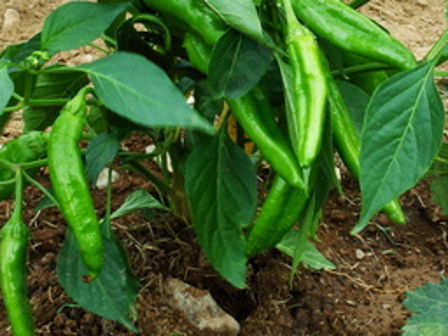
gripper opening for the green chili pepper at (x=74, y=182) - 2.3 centimeters
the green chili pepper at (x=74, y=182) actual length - 12.3 centimeters
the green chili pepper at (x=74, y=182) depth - 95.2 centimeters
